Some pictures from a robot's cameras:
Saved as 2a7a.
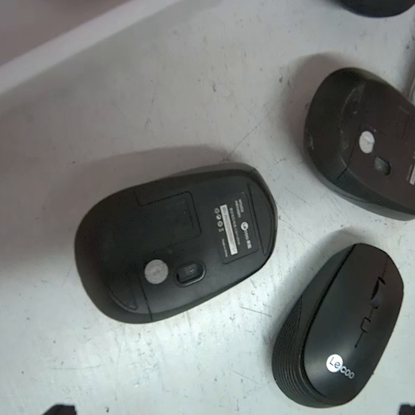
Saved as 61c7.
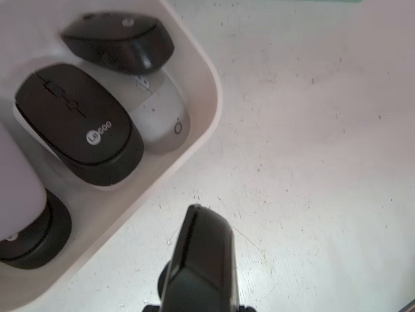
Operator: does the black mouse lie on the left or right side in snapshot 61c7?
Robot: left
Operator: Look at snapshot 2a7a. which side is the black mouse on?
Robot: right
